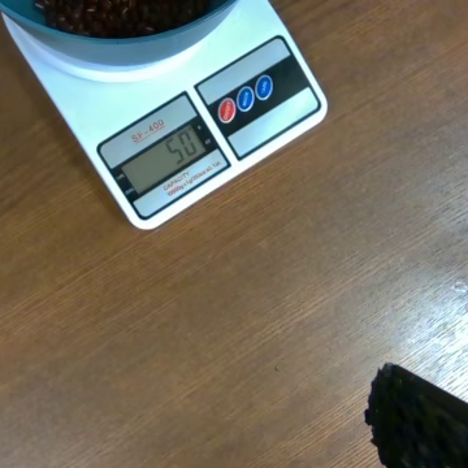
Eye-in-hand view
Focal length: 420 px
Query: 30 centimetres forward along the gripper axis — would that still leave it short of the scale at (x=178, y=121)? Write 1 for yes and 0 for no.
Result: 0
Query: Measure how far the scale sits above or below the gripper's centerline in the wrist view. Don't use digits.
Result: Up: two centimetres
